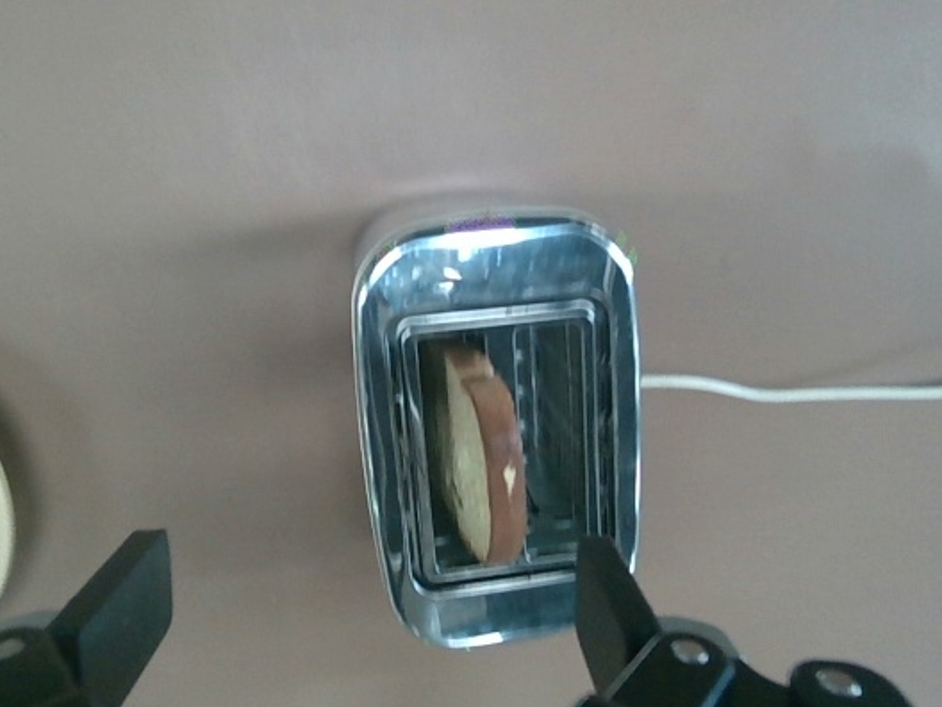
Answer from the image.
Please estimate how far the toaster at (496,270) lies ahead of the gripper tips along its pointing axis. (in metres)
0.205 m
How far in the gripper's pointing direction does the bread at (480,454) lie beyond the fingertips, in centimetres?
16.8 cm
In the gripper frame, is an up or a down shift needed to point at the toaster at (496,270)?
up
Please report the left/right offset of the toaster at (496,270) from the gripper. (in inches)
1.9 in right
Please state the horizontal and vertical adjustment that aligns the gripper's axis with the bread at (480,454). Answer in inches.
1.5 in right and 1.4 in down
